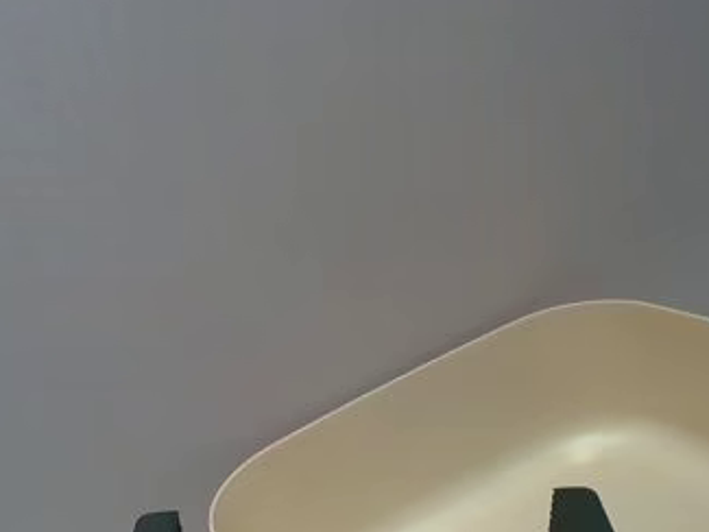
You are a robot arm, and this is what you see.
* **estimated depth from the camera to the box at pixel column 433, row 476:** 43.4 centimeters
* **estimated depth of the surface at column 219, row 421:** 39.6 centimeters
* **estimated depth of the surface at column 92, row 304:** 35.8 centimeters
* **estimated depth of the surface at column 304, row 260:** 40.2 centimeters
